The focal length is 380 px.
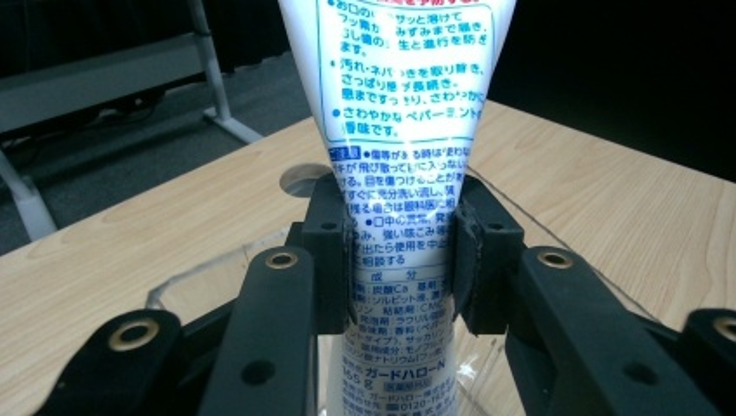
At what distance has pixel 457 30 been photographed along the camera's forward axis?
8.5 cm

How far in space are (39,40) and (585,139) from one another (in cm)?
171.2

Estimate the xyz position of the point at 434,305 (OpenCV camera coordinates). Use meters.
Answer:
(0.017, 0.025, 0.094)

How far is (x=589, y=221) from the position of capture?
0.947 feet

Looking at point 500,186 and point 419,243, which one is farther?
point 500,186

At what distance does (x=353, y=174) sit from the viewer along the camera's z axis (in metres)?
0.09

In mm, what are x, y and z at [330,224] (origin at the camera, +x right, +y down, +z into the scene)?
(-8, 4, 83)

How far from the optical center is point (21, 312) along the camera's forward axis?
0.22m

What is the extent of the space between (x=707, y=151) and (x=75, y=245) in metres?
0.70

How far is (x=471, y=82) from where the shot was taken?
8.7 cm

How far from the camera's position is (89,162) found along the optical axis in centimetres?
142.9

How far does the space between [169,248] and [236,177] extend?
89mm

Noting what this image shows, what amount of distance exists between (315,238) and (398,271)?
2.3 centimetres

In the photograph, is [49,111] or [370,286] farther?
[49,111]

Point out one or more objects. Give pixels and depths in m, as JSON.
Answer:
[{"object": "white toothpaste tube", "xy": [403, 130], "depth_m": 0.087}]

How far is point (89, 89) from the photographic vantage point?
124.6 centimetres

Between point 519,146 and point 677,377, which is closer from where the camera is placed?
point 677,377

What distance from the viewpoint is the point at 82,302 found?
8.95 inches
